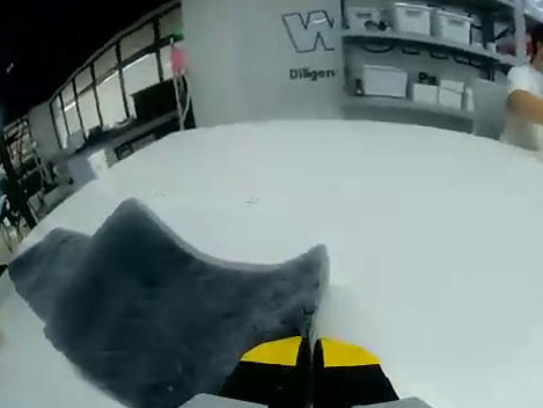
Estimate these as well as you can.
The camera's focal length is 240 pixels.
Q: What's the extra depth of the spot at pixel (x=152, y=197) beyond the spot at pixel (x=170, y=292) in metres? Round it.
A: 0.24
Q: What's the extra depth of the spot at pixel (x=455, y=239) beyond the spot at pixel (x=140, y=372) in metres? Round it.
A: 0.10
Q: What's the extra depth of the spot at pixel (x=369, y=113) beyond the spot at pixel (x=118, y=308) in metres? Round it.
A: 1.92
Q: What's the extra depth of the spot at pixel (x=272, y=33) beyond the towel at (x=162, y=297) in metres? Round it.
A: 1.88
